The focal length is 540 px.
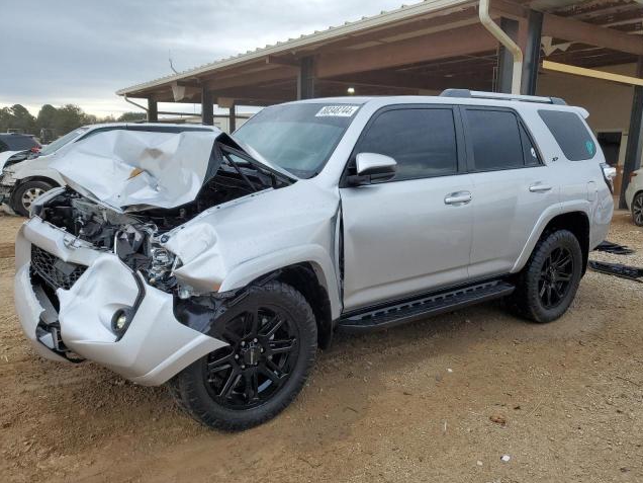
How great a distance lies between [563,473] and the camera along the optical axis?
2798 mm

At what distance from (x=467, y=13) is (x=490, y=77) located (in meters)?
8.11

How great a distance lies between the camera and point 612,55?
13107 mm

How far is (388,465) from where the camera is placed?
2.83 m

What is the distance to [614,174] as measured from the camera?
540 centimetres

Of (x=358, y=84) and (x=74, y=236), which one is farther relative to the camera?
(x=358, y=84)

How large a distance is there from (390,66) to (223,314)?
1013 centimetres

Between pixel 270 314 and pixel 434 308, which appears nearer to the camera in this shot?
pixel 270 314

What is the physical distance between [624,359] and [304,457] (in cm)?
284

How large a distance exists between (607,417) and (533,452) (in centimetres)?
73

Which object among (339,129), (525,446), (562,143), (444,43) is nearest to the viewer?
(525,446)

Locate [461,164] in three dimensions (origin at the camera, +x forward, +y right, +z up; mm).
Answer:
(4119, 1070, 587)

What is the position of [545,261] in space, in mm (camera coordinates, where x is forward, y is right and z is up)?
(4887, 2030, -183)

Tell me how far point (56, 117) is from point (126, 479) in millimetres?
47935

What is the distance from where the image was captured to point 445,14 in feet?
29.3

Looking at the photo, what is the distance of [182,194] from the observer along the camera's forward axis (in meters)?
2.81

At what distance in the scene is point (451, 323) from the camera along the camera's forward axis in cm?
494

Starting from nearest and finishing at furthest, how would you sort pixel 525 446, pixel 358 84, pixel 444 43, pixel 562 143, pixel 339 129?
1. pixel 525 446
2. pixel 339 129
3. pixel 562 143
4. pixel 444 43
5. pixel 358 84

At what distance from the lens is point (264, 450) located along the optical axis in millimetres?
2943

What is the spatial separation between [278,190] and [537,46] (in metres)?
7.28

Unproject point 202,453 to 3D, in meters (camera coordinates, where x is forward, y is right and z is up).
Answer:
(2.91, -0.64, -1.14)

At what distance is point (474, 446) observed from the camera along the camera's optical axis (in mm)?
3021

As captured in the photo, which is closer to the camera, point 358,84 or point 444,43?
point 444,43
